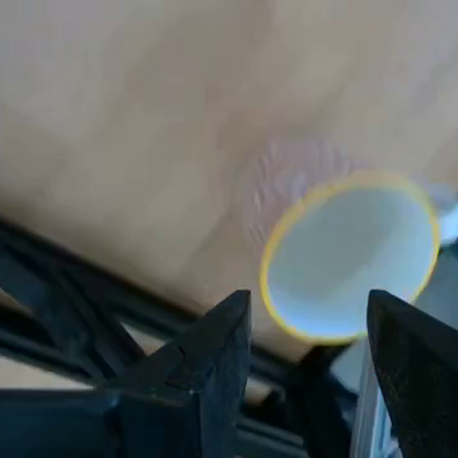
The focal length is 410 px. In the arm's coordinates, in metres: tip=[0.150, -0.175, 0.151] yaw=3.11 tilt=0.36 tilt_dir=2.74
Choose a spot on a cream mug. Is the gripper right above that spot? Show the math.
Cream mug: at (353, 258)
Where the gripper would land: (195, 146)
Offset right in the image ≈ 0.052 m
Offset up in the image ≈ -0.031 m
Image right, in the arm's axes = (cos(yaw), sin(yaw)) = (cos(3.11), sin(3.11)) = (-1.000, 0.032)
Image up, in the arm's axes = (-sin(yaw), cos(yaw)) = (-0.032, -1.000)
Move = offset right · image right + offset up · image up = 0.052 · (-1.000, 0.032) + (-0.031) · (-0.032, -1.000) = (-0.051, 0.033) m
Goal = tip + move = (0.150, -0.175) + (-0.051, 0.033) = (0.099, -0.142) m
Distance to move = √((-0.051)² + 0.033²) = 0.061 m
Lined up (within 0.02 m)? 0.061 ≥ 0.02, so no
